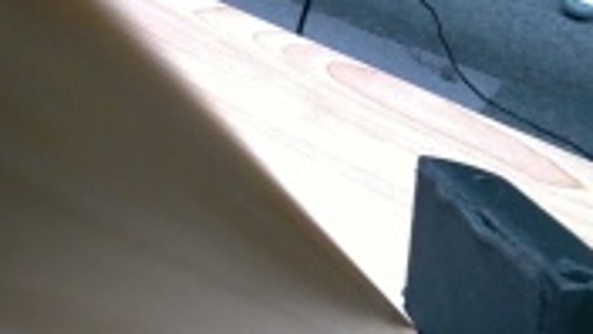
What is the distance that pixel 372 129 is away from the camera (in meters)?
0.375

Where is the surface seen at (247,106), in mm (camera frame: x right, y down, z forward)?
(-26, -31, 381)

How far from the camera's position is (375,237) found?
328 millimetres

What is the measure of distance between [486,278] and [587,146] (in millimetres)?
1335

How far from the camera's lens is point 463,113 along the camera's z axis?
1.272 feet

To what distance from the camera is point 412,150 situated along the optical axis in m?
0.367

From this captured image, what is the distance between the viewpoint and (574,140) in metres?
1.344

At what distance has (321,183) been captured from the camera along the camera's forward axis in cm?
34.8

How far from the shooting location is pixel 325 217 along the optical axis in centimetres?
33.4

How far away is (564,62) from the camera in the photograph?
148.5 cm

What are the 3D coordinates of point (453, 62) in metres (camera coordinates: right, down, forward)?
(0.294, -0.201, 1.466)

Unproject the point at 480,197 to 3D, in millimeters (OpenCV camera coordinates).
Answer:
(22, 4, 92)

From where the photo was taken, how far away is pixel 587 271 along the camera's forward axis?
0.074 m

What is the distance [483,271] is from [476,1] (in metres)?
1.604
